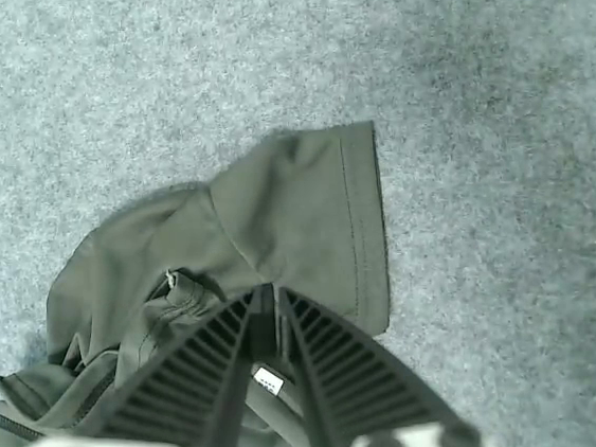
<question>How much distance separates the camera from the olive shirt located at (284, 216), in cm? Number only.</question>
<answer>26.4</answer>
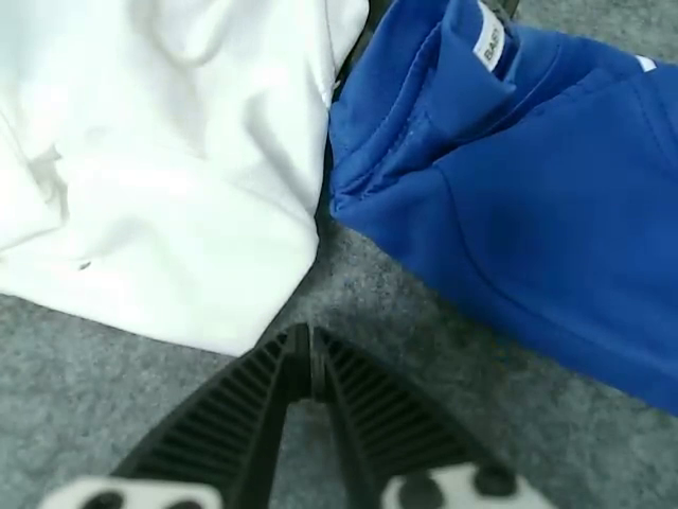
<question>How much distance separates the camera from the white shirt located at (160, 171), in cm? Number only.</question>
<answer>12.7</answer>
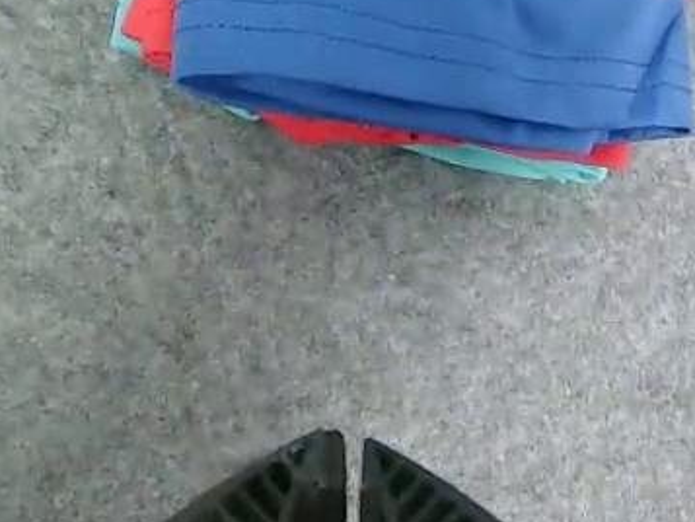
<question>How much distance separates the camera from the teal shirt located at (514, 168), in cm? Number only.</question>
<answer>27.1</answer>
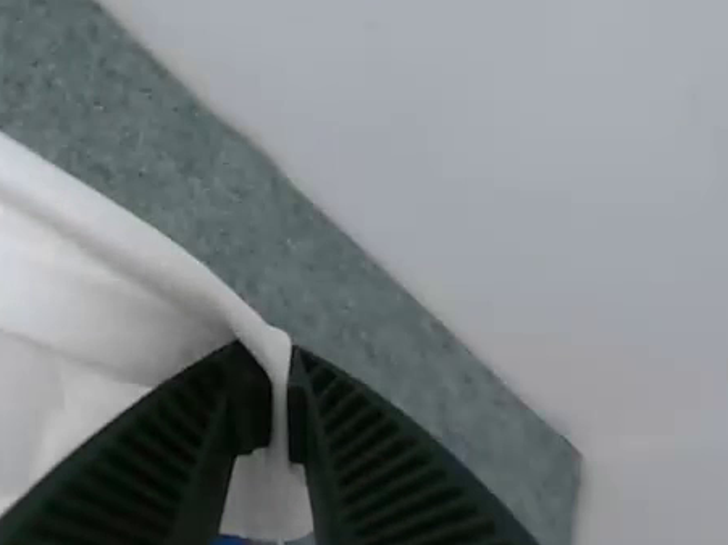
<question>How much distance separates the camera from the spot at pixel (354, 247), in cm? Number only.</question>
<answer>53.4</answer>
